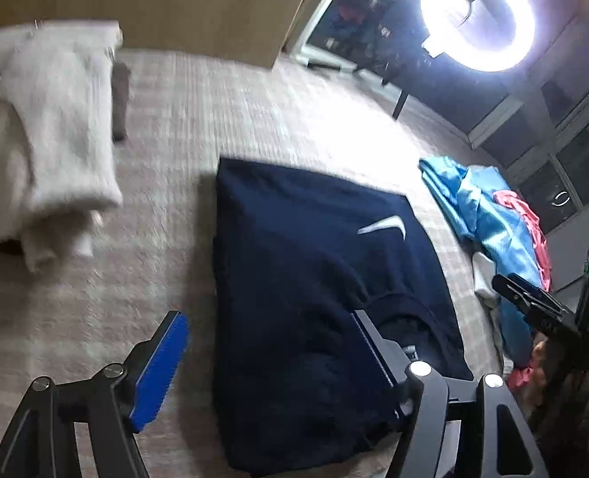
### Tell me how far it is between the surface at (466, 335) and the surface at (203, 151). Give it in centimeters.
40.0

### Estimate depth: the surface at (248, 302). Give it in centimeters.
17.4

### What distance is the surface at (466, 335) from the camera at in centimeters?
31.2

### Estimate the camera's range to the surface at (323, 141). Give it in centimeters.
35.7

